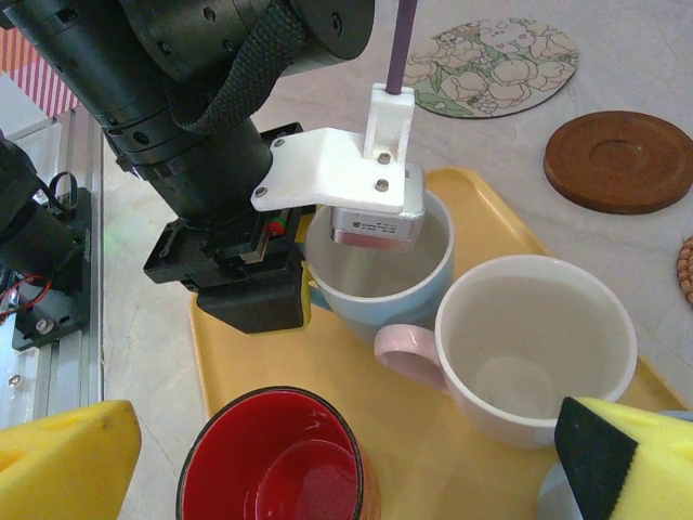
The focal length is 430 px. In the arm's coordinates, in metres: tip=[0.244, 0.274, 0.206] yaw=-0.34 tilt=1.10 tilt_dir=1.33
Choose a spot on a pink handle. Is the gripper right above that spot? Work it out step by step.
Pink handle: at (410, 342)
Going straight down, the gripper lands at: (408, 513)
Offset right in the image ≈ 0.013 m
Offset up in the image ≈ 0.065 m
Image right, in the arm's axes = (cos(yaw), sin(yaw)) = (cos(-0.34), sin(-0.34)) = (0.943, -0.333)
Image up, in the arm's axes = (-sin(yaw), cos(yaw)) = (0.333, 0.943)
Move = offset right × image right + offset up × image up = 0.013 × (0.943, -0.333) + 0.065 × (0.333, 0.943) = (0.034, 0.057) m
Target = tip + move = (0.244, 0.274) + (0.034, 0.057) = (0.278, 0.331) m
Length of the move = √(0.034² + 0.057²) = 0.066 m
Lined up (within 0.02 m)? 0.066 ≥ 0.02, so no
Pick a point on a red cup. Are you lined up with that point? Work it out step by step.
Red cup: at (275, 465)
Going straight down, the gripper lands at: (408, 513)
Offset right in the image ≈ -0.080 m
Offset up in the image ≈ 0.027 m
Image right, in the arm's axes = (cos(yaw), sin(yaw)) = (cos(-0.34), sin(-0.34)) = (0.943, -0.333)
Image up, in the arm's axes = (-sin(yaw), cos(yaw)) = (0.333, 0.943)
Move = offset right × image right + offset up × image up = -0.080 × (0.943, -0.333) + 0.027 × (0.333, 0.943) = (-0.066, 0.052) m
Target = tip + move = (0.244, 0.274) + (-0.066, 0.052) = (0.178, 0.326) m
Length of the move = √((-0.066)² + 0.052²) = 0.084 m
Lined up (within 0.02 m)? 0.084 ≥ 0.02, so no
